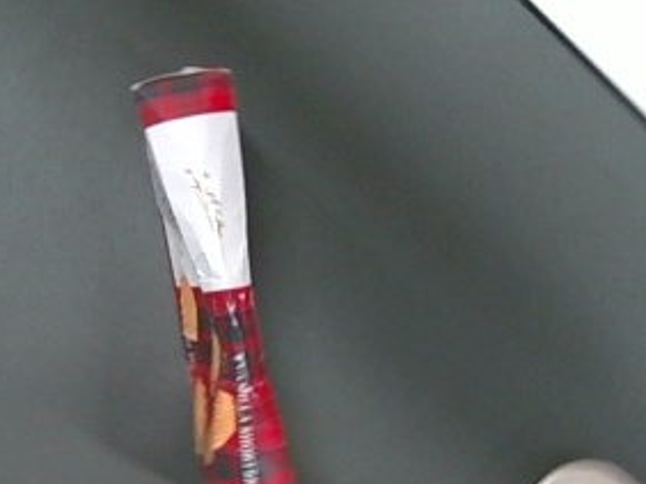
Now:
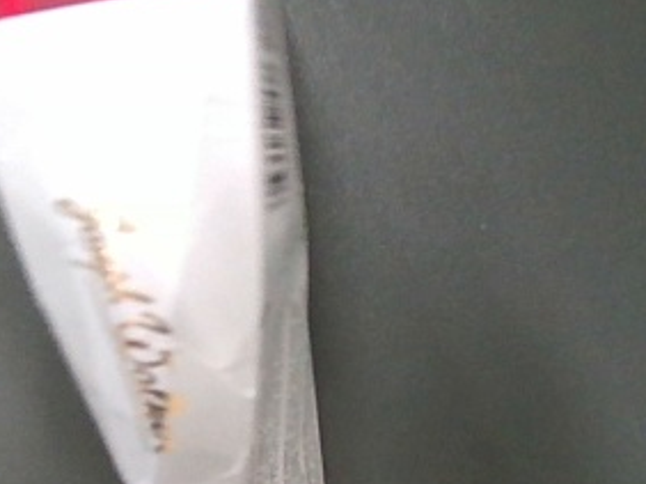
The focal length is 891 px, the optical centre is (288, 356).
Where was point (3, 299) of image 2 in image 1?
[42, 297]
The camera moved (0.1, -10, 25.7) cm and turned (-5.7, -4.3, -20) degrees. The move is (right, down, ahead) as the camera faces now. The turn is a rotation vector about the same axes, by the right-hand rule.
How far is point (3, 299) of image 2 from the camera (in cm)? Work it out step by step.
Same point in image 1: (42, 297)
Lens distortion: small
With the camera's turn undone = (42, 297) rotated by (5.7, 4.3, 20) degrees = (158, 141)
Shift in y = 141 - 299 = -158 px
Pixels from centre = 141 - 356 = -215 px
Depth = (focal length * move down - pixels from centre * move ahead) / shift = (891 * (-10) - (-215) * 25.7) / (-158) = (-8910 - (-5525.5)) / (-158) = -3384.5 / (-158) = 21.4 cm
